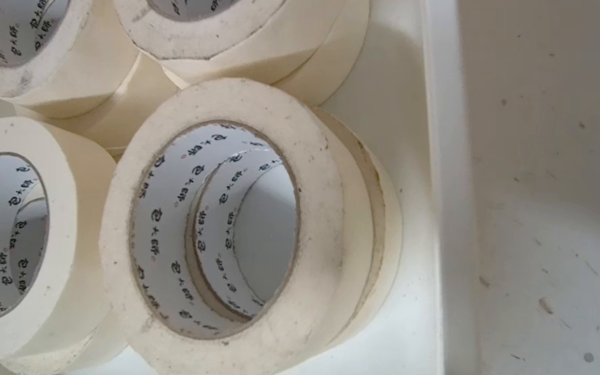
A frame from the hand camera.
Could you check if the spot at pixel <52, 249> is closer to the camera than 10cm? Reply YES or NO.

NO

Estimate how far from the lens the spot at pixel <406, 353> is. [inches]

8.1

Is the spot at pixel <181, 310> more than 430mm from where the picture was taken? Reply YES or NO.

NO

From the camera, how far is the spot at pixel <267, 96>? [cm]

17.5

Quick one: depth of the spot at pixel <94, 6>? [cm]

22.4

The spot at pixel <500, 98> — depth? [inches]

8.3

